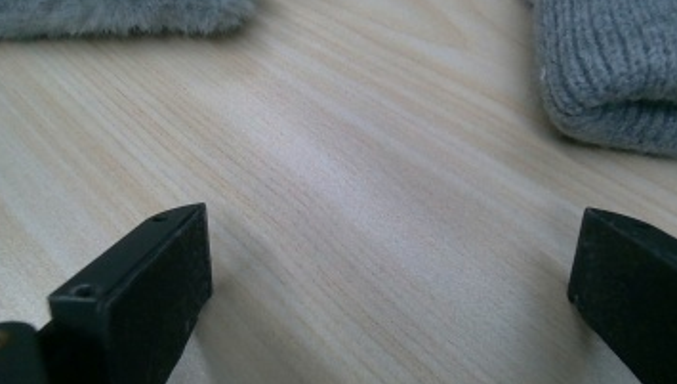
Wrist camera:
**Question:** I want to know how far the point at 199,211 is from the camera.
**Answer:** About 8.3 cm.

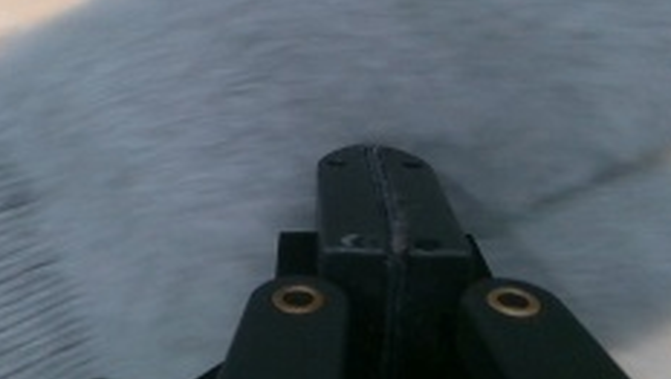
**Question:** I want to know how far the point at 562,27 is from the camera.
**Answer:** About 13.5 cm.

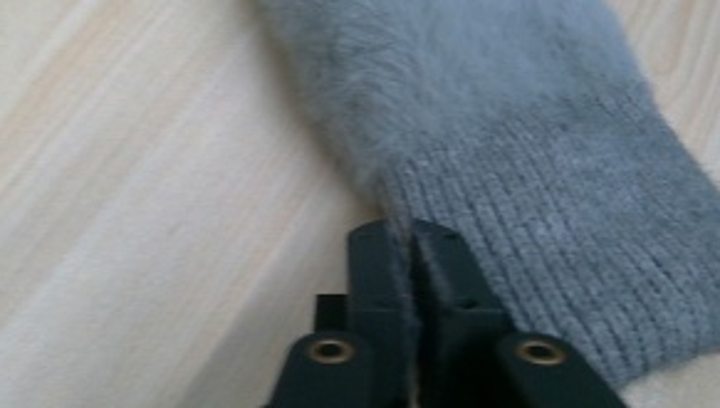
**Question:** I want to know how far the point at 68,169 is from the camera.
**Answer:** About 12.9 cm.

